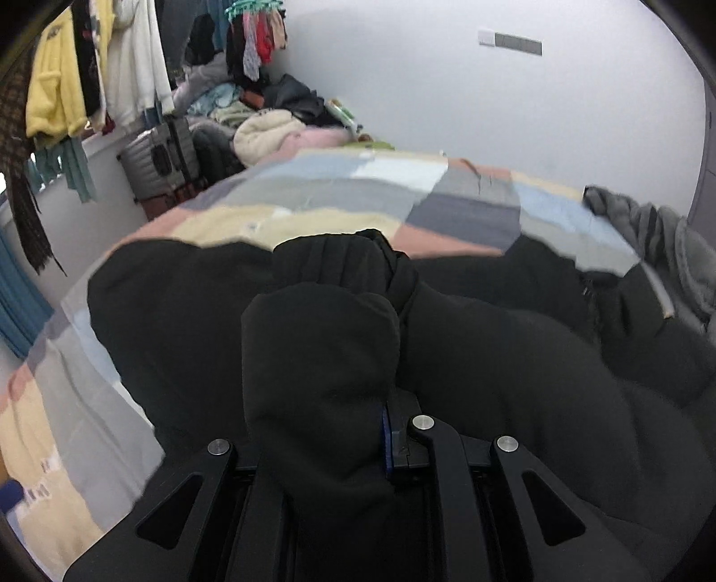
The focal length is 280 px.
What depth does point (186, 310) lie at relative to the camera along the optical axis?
7.16 inches

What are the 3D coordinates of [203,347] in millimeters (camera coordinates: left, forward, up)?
(105, 167, -33)

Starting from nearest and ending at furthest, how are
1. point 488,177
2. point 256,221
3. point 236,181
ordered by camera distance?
point 256,221 < point 488,177 < point 236,181

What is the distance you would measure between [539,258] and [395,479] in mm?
253

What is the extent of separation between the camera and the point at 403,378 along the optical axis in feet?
0.382

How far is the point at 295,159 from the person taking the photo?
68.9 cm

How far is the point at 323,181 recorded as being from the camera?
1.710 feet

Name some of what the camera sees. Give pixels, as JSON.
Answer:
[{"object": "grey garment", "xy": [662, 237]}]

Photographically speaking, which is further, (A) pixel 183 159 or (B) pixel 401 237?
(A) pixel 183 159

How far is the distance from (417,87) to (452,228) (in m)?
1.301

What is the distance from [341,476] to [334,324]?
0.155ft

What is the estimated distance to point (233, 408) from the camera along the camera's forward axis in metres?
0.153

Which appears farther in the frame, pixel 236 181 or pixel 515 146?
pixel 515 146

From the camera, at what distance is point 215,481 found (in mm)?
54

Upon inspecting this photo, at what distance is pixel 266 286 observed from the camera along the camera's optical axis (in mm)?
197

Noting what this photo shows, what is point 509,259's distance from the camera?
0.755ft

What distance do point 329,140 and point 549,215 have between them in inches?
47.79

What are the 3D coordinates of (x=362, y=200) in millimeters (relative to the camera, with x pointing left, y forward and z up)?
(-12, 443, 165)
